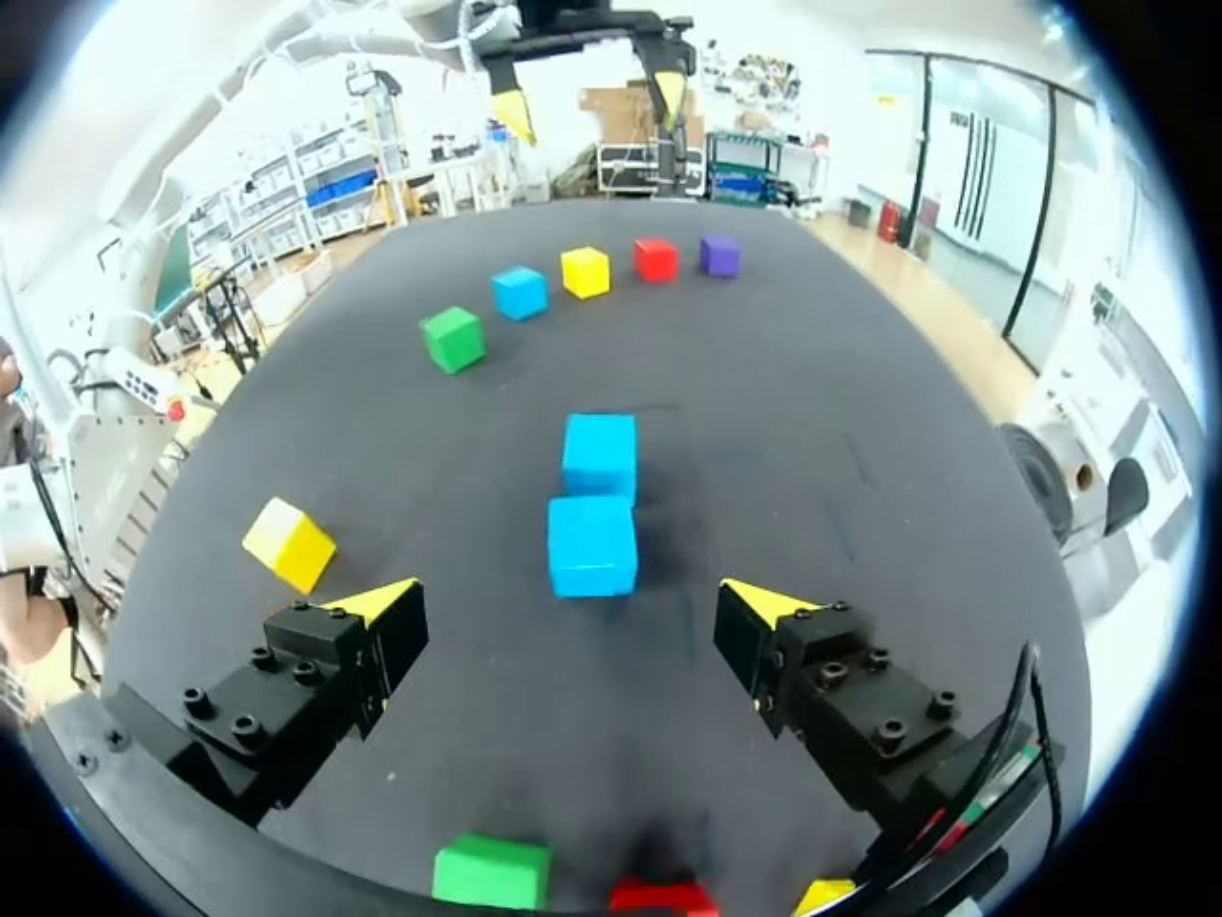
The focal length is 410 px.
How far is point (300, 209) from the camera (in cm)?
297.0
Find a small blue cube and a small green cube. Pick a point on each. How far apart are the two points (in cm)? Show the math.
Small blue cube: at (520, 287), depth ≈ 28.5 cm
Small green cube: at (451, 333), depth ≈ 24.3 cm
Gap in the image plane ≈ 5.9 cm
Depth gap = 28.5 - 24.3 = 4.2 cm
Total distance = √(gap in the image plane² + depth gap²) = √(5.9² + 4.2²) = 7.2 cm
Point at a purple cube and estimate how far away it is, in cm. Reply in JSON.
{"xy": [718, 249], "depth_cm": 32.8}
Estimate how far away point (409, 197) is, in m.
3.122
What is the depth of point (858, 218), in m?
3.158
